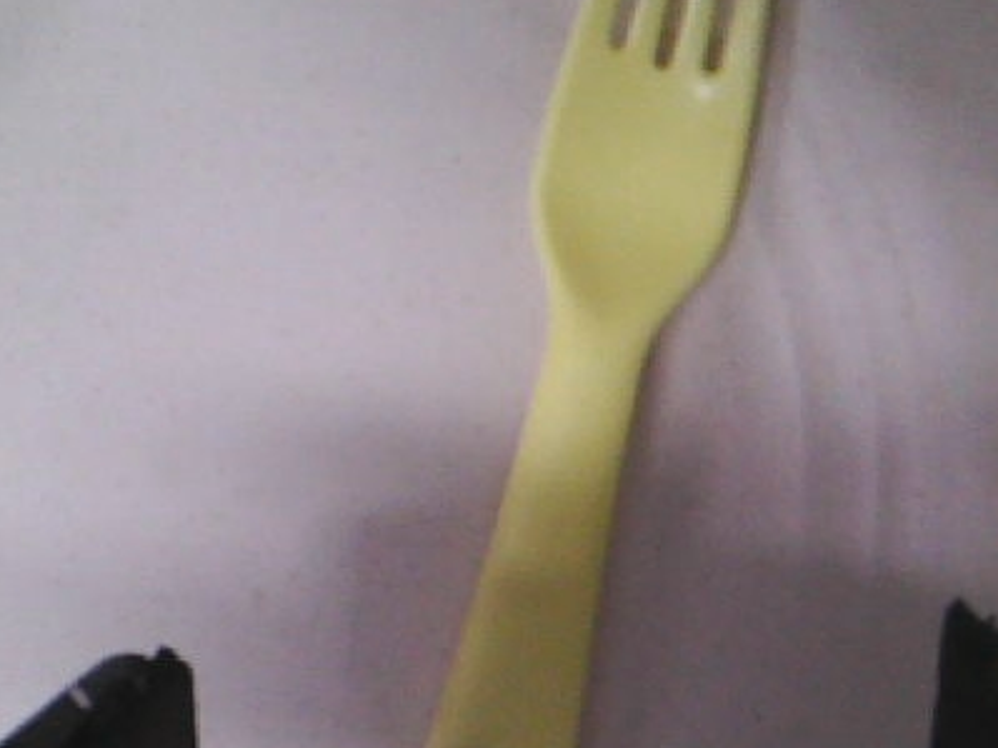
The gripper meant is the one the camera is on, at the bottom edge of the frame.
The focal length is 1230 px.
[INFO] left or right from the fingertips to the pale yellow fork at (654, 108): Right.
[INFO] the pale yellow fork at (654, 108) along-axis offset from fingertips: 6.0 centimetres.
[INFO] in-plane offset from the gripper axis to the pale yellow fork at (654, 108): 1.2 centimetres right, 5.1 centimetres up.
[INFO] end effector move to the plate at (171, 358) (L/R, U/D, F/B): 5.1 centimetres left, 1.9 centimetres up, 5.6 centimetres forward.
